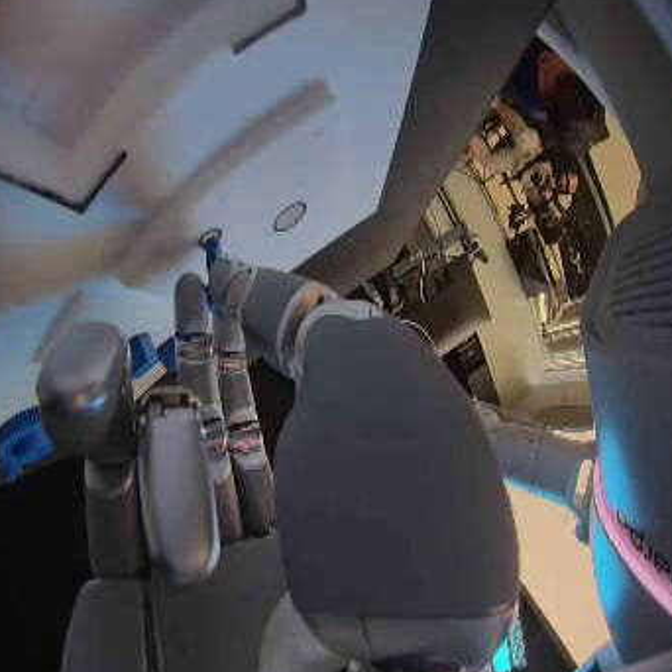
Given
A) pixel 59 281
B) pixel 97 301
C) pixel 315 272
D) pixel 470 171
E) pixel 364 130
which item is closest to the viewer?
pixel 59 281

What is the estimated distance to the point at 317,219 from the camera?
7.45 inches

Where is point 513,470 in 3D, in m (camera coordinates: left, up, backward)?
(-0.316, -0.171, -0.388)

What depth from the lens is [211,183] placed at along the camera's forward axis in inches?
3.60

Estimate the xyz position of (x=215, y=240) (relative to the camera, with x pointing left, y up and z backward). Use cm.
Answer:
(5.6, 3.8, -11.5)

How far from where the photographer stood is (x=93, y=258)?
2.94 inches

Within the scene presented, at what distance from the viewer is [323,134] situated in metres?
0.115

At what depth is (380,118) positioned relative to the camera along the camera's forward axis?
0.131m

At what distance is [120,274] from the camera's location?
0.093 m

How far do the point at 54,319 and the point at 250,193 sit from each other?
10.4 cm

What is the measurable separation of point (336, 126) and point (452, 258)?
1.438 meters

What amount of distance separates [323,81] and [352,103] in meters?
0.024

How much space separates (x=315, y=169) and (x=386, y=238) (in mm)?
277

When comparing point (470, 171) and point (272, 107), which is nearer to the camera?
point (272, 107)

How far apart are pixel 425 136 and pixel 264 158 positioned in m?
0.140

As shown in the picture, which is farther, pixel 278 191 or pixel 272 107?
pixel 278 191

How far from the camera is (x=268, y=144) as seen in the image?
0.318 feet

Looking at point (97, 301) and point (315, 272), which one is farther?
point (315, 272)

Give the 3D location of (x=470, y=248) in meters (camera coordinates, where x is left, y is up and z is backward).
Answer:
(-0.726, 0.383, -1.340)

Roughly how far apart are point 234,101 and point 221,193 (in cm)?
3.5

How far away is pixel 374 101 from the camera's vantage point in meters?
0.115

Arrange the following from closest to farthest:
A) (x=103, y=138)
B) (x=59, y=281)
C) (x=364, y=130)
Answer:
(x=103, y=138)
(x=59, y=281)
(x=364, y=130)

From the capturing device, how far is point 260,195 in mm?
119
